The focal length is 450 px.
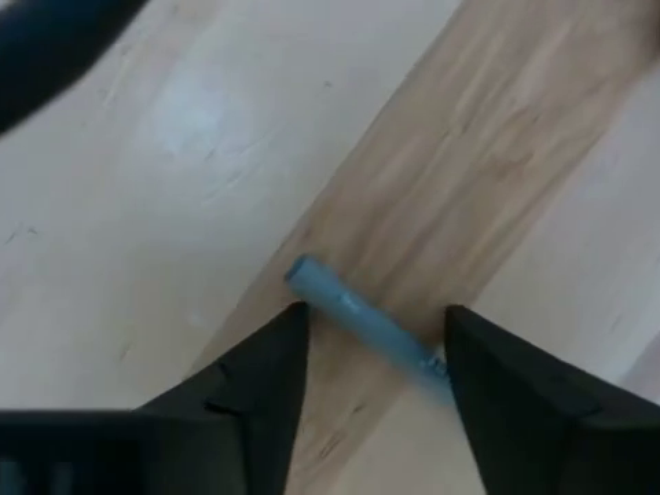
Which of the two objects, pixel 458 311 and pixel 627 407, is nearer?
pixel 627 407

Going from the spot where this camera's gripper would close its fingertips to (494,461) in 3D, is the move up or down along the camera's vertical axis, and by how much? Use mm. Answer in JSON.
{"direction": "down", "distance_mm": 19}

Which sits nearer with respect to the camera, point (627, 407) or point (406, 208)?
point (627, 407)

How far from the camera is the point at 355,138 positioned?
86 mm

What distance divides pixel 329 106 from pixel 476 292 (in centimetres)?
4.9

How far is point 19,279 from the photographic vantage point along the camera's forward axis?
0.090m

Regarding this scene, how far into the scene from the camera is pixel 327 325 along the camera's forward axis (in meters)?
0.093

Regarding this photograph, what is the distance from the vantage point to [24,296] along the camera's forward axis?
0.091m

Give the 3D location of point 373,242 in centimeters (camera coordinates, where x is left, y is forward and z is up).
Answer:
(-0.9, 9.0, 0.1)

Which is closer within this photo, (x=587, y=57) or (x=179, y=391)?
(x=179, y=391)

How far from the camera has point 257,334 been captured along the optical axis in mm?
87

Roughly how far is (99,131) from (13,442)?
66mm

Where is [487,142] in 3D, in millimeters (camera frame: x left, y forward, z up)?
(-31, 88, 21)

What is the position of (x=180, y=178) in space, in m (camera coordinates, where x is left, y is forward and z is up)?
(0.029, 0.087, 0.013)

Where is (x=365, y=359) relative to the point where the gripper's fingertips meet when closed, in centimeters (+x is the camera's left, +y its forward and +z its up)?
(0.5, -1.4, -0.4)

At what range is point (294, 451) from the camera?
3.89 inches

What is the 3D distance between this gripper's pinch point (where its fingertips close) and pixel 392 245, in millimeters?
28

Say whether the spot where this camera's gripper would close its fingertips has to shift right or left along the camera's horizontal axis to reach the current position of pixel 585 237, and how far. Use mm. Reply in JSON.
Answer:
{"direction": "right", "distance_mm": 42}

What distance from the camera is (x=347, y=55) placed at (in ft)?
0.273

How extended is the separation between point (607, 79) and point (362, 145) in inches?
1.98

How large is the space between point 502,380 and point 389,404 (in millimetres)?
30

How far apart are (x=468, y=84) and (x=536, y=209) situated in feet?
0.096

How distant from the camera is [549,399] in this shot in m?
0.062

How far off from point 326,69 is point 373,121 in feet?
0.043

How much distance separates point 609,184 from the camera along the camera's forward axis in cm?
9.0
